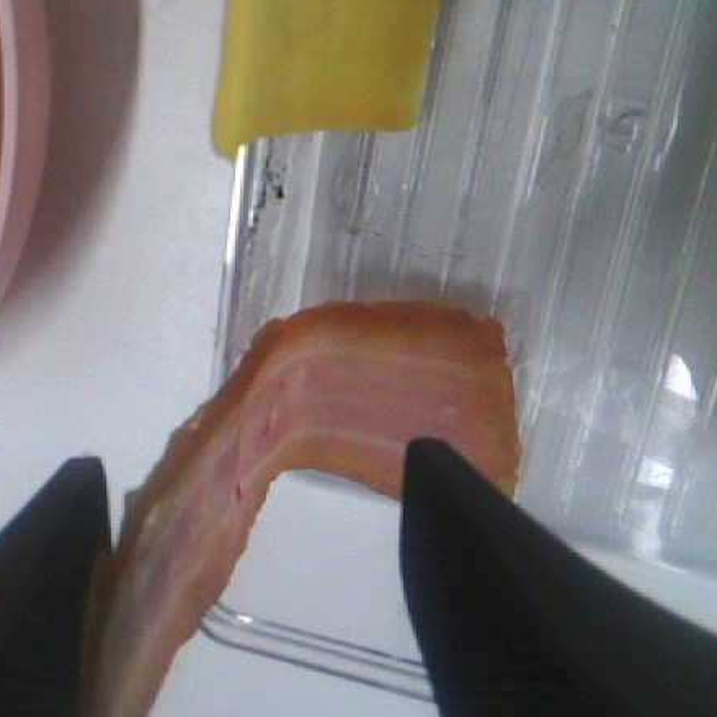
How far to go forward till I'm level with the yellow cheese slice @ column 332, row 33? 4.6 cm
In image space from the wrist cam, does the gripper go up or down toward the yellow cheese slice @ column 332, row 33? Up
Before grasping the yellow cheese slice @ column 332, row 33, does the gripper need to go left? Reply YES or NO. NO
